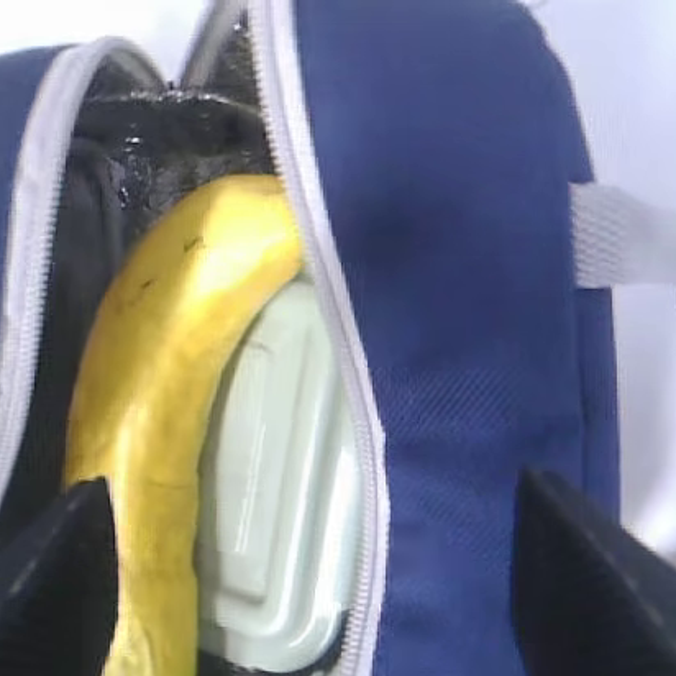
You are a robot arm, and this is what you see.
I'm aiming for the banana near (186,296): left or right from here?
Left, as far as I can tell.
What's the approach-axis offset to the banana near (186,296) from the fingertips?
4.6 in from the fingertips.
